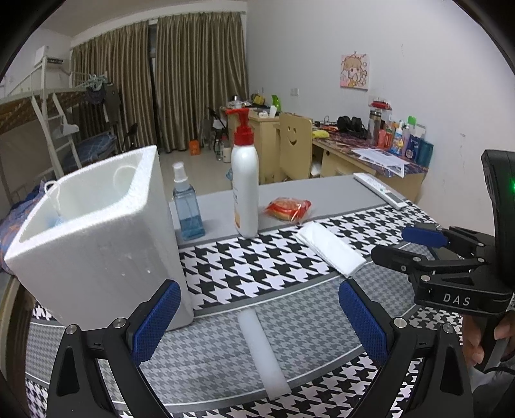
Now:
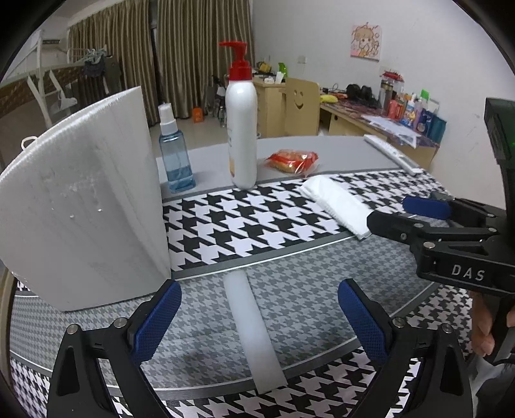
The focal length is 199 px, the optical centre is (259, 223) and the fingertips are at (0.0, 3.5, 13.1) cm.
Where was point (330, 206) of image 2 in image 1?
[321, 250]
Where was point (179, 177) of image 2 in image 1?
[191, 226]
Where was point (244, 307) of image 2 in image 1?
[255, 336]
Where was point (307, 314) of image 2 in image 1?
[304, 339]
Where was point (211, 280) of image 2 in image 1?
[227, 317]
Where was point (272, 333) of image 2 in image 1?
[278, 355]
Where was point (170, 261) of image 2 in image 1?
[191, 302]
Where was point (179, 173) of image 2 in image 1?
[190, 222]
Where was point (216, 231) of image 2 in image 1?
[227, 276]
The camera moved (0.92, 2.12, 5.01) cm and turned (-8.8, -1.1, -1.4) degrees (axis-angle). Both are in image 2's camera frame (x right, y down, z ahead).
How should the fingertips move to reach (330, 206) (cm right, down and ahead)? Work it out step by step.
Same point in image 1: (321, 250)
Lens distortion: too large to triangulate
Depth by eye ≈ 23.6 cm
Right of the camera ≈ 8.9 cm
Down from the camera ≈ -2.2 cm
Offset = (right, down, depth) − fingertips = (8.9, -2.2, 23.6) − (0.0, 3.5, 13.1) = (8.9, -5.7, 10.5) cm
Between the fingers? no
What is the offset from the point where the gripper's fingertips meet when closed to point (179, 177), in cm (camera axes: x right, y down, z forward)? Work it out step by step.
Same point in image 1: (191, 226)
Lens distortion: too large to triangulate
Depth by eye ≈ 25.9 cm
Right of the camera ≈ -11.2 cm
Down from the camera ≈ -6.5 cm
Offset = (right, down, depth) − fingertips = (-11.2, -6.5, 25.9) − (0.0, 3.5, 13.1) = (-11.2, -10.0, 12.8) cm
Between the fingers? no
